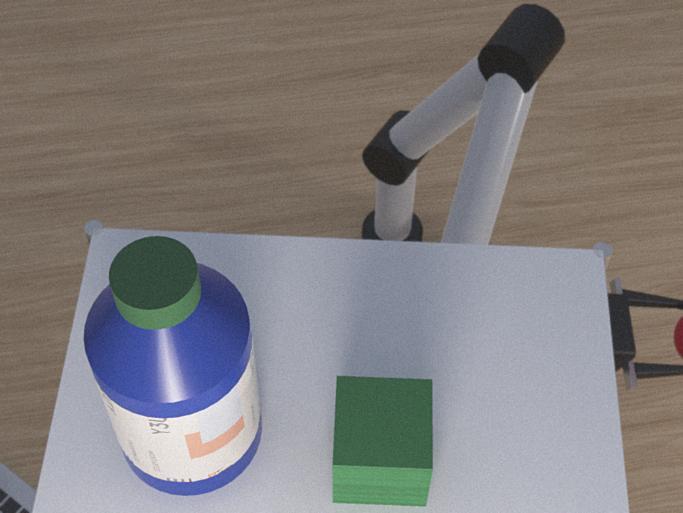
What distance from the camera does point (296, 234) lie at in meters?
1.278

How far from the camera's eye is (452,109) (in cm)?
100.1

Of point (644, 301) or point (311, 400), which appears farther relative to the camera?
point (644, 301)

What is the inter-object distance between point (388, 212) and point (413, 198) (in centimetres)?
3.1

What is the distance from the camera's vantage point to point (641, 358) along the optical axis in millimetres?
1190

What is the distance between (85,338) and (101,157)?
970 millimetres

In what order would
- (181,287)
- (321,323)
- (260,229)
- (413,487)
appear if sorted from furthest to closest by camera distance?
(260,229), (321,323), (413,487), (181,287)

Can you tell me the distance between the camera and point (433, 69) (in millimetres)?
1425

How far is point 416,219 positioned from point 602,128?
11.54 inches

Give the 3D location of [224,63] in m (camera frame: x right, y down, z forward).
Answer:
(-0.151, -0.250, 1.429)

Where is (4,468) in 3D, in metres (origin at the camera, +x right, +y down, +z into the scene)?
(-0.336, 0.211, 1.102)

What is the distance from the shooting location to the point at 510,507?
1.503ft

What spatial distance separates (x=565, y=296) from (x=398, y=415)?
0.399 ft

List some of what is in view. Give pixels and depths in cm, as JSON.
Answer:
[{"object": "cube", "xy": [383, 441], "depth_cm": 43.2}]

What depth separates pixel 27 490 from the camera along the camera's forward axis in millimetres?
1089

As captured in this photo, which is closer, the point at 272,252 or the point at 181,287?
the point at 181,287

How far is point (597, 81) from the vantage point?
4.643 ft

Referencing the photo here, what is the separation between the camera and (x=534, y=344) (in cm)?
50.2
